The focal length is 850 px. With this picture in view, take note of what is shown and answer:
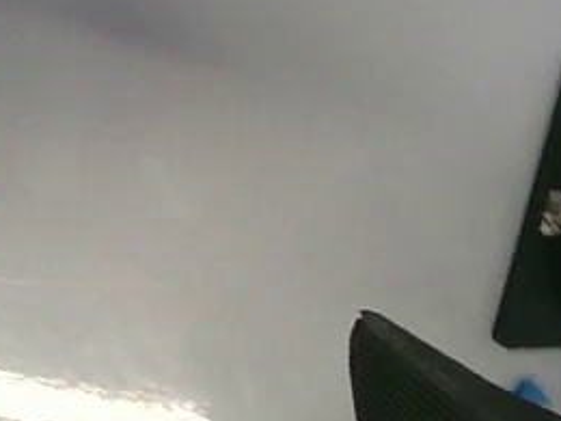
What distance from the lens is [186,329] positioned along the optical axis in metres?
0.214

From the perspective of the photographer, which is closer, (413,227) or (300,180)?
(300,180)

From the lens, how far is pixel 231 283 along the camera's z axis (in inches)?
8.51

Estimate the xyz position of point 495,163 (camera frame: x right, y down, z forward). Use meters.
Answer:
(0.057, -0.013, 0.242)

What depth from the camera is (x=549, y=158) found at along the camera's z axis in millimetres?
246

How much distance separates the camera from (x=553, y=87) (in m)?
0.243

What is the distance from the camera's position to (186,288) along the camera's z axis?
210 millimetres

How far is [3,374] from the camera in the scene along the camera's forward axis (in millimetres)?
195

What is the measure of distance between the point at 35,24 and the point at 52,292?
0.205 ft

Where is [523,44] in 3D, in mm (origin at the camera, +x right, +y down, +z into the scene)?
(62, -43, 234)

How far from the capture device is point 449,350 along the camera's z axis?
0.839 feet

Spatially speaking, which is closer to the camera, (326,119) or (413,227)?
(326,119)

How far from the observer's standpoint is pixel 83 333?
0.201 meters

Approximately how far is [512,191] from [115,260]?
115 mm

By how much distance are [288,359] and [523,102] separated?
94 millimetres

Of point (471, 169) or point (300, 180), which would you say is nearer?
point (300, 180)

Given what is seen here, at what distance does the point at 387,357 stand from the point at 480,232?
11.2cm

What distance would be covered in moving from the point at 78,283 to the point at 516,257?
0.128 metres

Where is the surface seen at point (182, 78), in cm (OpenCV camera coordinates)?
(-2.3, -3.0, 19.4)

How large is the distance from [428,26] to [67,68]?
92 millimetres

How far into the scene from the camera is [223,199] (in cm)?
20.8
